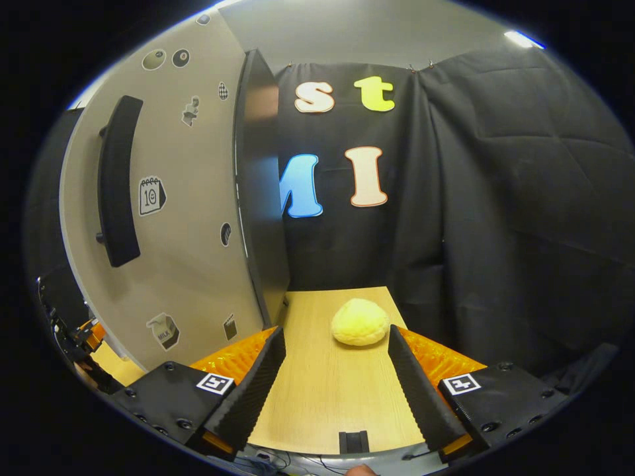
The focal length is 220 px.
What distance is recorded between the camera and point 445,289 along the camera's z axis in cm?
73.7

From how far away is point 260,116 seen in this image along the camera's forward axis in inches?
16.57

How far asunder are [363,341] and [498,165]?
2.518 ft

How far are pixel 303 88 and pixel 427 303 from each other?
123.1 centimetres

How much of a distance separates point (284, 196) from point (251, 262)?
476 mm

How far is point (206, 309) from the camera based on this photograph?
9.14 inches

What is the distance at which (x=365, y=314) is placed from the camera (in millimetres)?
481

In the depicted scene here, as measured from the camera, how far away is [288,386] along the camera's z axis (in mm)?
345

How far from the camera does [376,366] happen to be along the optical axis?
38.0 centimetres

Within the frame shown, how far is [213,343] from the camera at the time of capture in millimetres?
224

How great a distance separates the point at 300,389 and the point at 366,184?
0.788 m

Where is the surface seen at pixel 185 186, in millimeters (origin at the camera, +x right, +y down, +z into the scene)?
(-160, -70, 210)

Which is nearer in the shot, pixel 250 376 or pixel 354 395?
pixel 250 376

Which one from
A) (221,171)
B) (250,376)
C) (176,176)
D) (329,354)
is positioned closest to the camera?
(250,376)

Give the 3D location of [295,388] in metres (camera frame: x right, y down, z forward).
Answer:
(-0.058, 0.361, 0.338)

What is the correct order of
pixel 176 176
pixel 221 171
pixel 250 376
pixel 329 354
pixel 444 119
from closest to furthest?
1. pixel 250 376
2. pixel 176 176
3. pixel 221 171
4. pixel 329 354
5. pixel 444 119

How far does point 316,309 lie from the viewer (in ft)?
2.184

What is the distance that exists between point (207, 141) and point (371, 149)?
2.262 ft

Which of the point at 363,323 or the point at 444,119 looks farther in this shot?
the point at 444,119

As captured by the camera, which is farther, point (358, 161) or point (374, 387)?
point (358, 161)

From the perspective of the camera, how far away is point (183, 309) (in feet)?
0.615

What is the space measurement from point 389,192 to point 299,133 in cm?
45.8

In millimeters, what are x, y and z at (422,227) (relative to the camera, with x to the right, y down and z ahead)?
(416, -49, 765)
